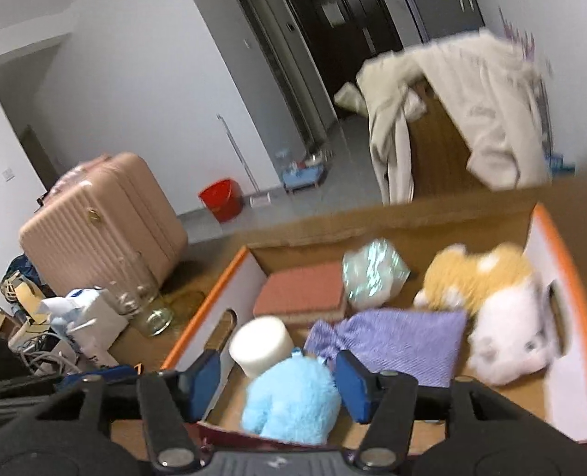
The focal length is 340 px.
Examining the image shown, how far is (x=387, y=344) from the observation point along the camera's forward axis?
0.249 meters

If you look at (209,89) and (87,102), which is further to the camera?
(87,102)

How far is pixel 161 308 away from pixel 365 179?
2.285m

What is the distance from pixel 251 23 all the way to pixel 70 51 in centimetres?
185.0

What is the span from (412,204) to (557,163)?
1410 millimetres

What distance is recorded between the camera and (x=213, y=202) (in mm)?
2915

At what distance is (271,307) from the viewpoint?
35.3cm

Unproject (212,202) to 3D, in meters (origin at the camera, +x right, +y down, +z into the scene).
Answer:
(-0.697, -0.315, 2.920)

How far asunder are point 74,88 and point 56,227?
3.294 metres

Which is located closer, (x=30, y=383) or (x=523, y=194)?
(x=30, y=383)

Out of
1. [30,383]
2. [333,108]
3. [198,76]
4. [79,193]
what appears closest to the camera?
[30,383]

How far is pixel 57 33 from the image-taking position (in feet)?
7.467

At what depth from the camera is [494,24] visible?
172.1 centimetres

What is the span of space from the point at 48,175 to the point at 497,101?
460.7cm

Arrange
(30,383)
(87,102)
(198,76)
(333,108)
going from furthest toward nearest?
1. (333,108)
2. (87,102)
3. (198,76)
4. (30,383)

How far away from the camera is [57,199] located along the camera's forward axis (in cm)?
47.3

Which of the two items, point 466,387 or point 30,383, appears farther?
point 30,383

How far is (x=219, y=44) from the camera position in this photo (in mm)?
2343

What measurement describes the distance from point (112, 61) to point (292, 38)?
7.265ft

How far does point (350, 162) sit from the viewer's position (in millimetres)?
2997

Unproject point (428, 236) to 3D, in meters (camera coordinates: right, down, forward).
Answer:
(0.131, -0.004, 0.318)

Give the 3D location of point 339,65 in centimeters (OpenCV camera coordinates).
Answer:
(61.3, -228.9, 409.1)

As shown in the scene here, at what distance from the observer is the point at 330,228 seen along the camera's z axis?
0.519m
